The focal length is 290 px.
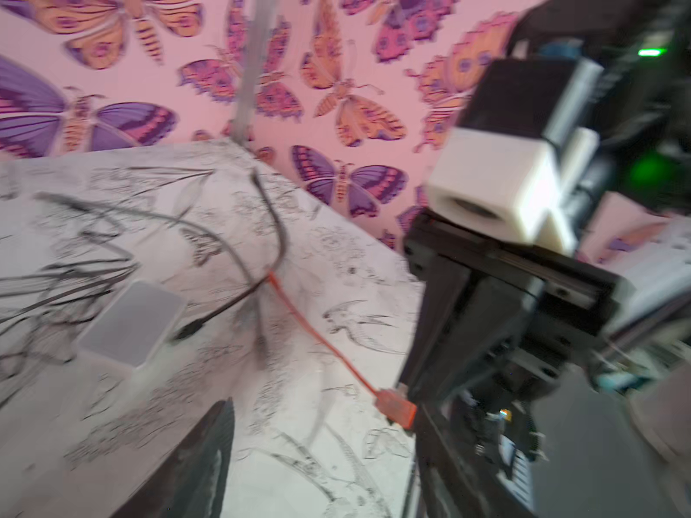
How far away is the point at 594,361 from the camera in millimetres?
663

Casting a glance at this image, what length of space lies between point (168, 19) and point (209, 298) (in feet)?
1.69

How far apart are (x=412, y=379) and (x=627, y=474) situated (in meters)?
0.60

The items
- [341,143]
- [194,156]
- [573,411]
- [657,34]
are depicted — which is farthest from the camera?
[341,143]

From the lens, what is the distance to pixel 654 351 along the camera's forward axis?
84.6cm

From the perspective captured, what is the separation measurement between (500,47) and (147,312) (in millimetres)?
696

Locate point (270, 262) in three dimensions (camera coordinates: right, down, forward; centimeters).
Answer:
(-13.5, 0.5, 50.4)

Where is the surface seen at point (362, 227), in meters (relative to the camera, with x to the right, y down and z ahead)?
(0.042, -0.080, 0.790)

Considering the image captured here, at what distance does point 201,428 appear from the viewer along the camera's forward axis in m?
0.08

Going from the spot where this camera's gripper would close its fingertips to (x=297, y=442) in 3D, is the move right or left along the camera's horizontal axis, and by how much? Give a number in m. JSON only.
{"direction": "left", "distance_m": 0.045}

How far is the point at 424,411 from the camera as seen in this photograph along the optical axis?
0.291 feet

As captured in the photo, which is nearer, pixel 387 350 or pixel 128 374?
pixel 128 374

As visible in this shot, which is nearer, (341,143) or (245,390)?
(245,390)

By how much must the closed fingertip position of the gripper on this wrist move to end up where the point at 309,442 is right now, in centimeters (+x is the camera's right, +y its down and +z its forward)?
(-3.3, 13.9, 22.7)

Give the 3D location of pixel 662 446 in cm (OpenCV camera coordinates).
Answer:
(55.0, 30.6, 56.4)

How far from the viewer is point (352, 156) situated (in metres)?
0.73

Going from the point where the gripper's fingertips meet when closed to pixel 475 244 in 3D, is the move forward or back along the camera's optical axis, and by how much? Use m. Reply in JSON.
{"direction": "forward", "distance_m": 0.062}

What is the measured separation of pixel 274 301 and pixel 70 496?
0.28m

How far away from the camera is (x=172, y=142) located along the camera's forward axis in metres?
0.66

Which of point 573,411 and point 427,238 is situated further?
point 573,411

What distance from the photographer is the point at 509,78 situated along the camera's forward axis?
9.1cm

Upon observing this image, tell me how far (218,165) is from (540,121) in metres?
0.70

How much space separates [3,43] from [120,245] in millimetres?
296

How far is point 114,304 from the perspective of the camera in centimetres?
30.7

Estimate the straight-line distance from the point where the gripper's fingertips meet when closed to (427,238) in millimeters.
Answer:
111

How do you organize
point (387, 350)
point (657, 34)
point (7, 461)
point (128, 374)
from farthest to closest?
1. point (387, 350)
2. point (128, 374)
3. point (7, 461)
4. point (657, 34)

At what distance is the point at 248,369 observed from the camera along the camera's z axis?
34.8 centimetres
